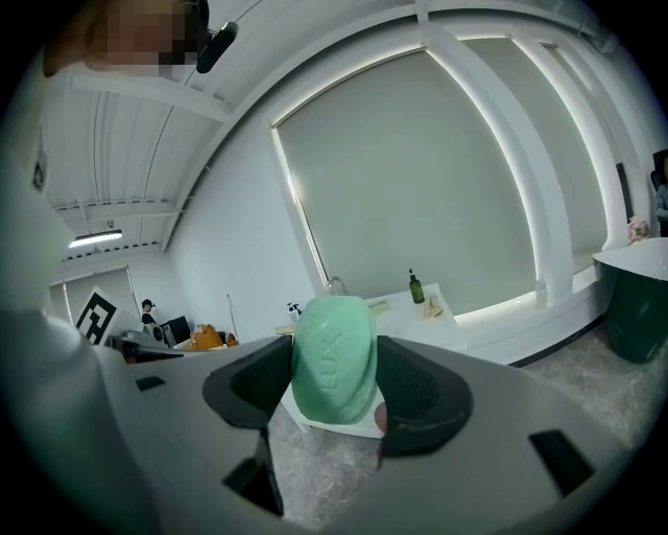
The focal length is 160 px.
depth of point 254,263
1.34 m
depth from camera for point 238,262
1.45 m
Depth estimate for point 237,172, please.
1.27 m
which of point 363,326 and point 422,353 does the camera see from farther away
point 363,326
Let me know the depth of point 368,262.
1.12 m
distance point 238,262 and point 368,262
1.26 m
